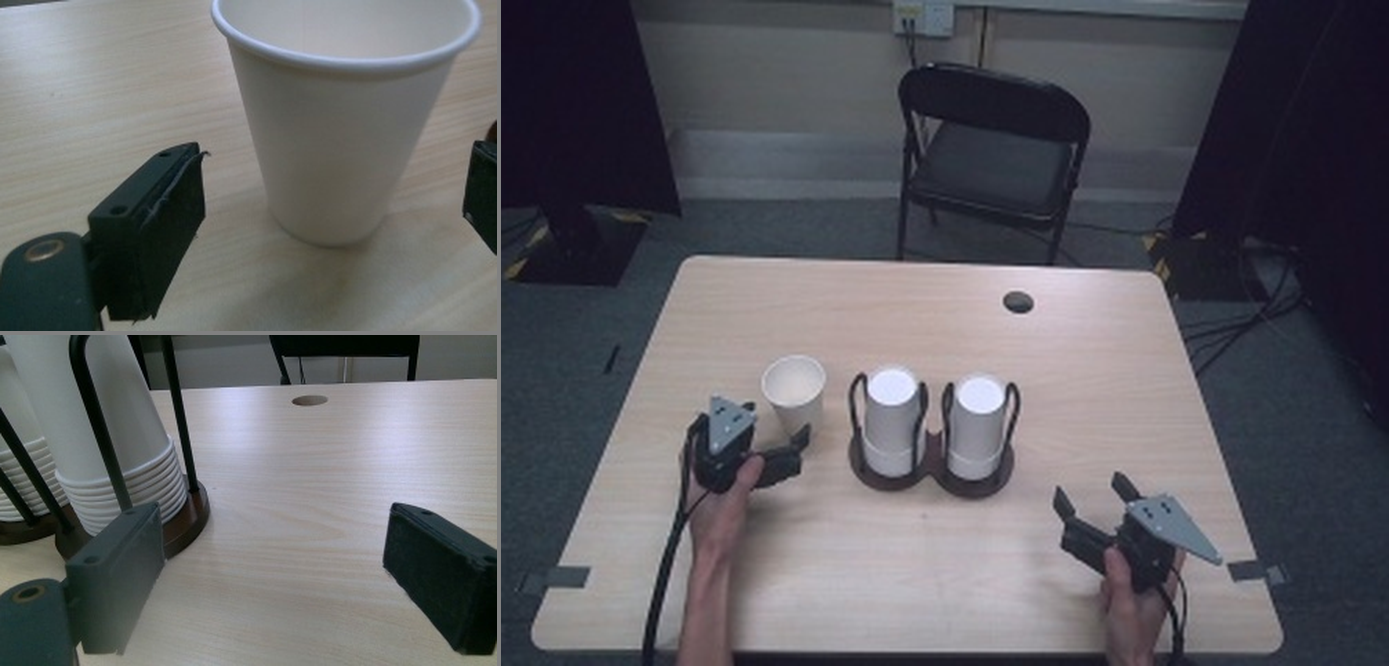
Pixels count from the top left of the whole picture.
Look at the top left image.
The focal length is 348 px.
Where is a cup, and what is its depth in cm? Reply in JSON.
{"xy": [346, 108], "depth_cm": 8.6}
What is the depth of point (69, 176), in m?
0.169
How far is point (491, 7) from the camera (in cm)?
33.8
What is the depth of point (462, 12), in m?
0.099
